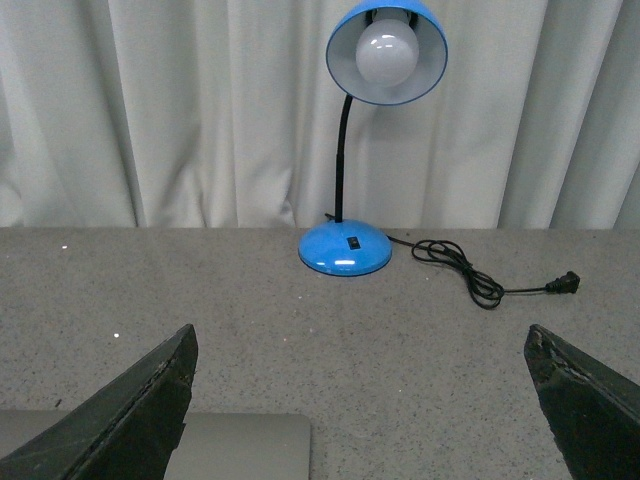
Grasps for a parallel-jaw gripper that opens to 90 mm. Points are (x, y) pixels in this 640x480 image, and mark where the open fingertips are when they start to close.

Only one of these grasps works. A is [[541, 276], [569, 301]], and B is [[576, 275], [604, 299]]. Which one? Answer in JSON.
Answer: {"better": "A", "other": "misses"}

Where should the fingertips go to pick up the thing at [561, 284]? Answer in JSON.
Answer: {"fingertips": [[549, 279], [564, 296]]}

